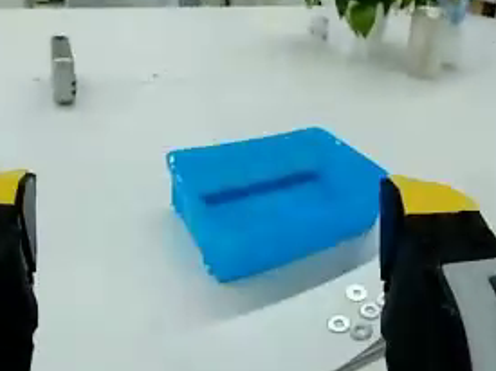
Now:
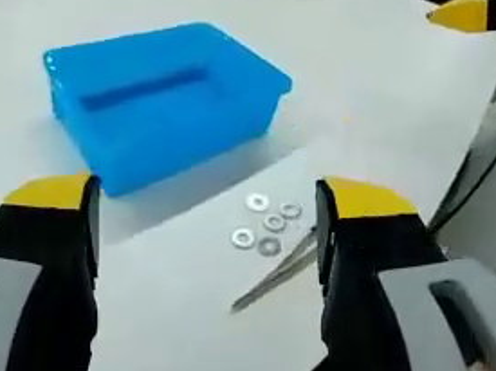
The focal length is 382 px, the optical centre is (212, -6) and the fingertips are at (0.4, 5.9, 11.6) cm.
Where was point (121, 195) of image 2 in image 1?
[231, 281]
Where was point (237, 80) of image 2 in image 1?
[346, 181]
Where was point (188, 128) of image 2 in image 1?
[299, 225]
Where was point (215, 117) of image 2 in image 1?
[324, 215]
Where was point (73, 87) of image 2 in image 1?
[193, 185]
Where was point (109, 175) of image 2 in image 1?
[221, 263]
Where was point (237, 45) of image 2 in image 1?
[347, 149]
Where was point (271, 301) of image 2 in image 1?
out of view
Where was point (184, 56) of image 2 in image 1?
[298, 159]
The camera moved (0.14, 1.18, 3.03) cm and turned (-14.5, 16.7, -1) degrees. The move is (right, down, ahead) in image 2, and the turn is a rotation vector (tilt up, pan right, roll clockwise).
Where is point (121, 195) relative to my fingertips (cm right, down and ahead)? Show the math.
Same point in image 1: (231, 281)
Lens distortion: too large to triangulate
Depth ≈ 22.2 cm
Right of the camera ≈ -6.0 cm
Down from the camera ≈ 13.3 cm
From the fingertips = (right, down, depth) - fingertips = (-6.0, 13.3, 22.2) - (0.4, 5.9, 11.6) = (-6.4, 7.4, 10.6) cm
Is that point where the fingertips would close? no
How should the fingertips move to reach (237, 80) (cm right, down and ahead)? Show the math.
Same point in image 1: (346, 181)
Lens distortion: too large to triangulate
Depth ≈ 34.2 cm
Right of the camera = (x - centre x) · depth / focal length = (237 - 212) · 34.2 / 382 = 2.2 cm
Down from the camera = (y - centre y) · depth / focal length = (80 - (-6)) · 34.2 / 382 = 7.7 cm
From the fingertips = (right, down, depth) - fingertips = (2.2, 7.7, 34.2) - (0.4, 5.9, 11.6) = (1.8, 1.8, 22.6) cm
Is that point where the fingertips would close? no
